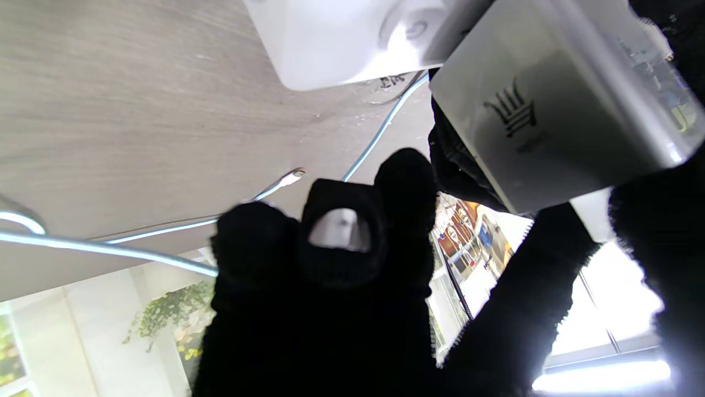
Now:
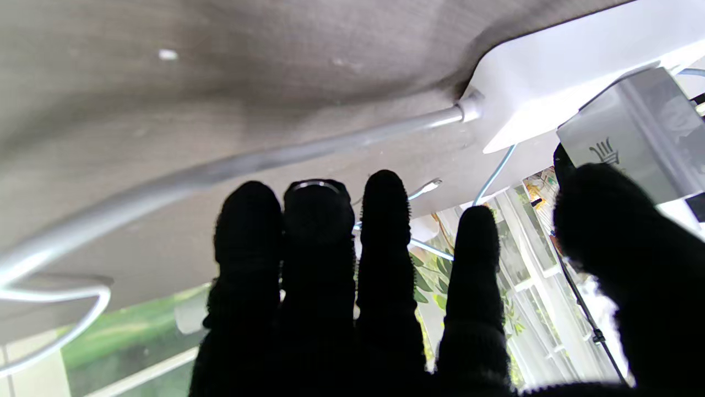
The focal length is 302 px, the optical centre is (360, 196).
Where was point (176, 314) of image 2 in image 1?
out of view
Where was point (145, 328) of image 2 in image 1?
out of view
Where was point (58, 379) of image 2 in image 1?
out of view
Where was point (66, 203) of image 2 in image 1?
out of view
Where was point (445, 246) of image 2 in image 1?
hidden
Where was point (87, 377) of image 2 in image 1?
out of view
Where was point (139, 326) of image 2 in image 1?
out of view
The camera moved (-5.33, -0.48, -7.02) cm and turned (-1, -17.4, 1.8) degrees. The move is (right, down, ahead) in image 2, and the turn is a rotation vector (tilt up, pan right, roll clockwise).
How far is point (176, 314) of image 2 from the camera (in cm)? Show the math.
In image 1: out of view, so can't triangulate
Depth by eye ~ 42.3 cm
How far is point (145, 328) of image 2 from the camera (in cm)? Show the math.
In image 1: out of view, so can't triangulate
Depth by eye ~ 39.9 cm
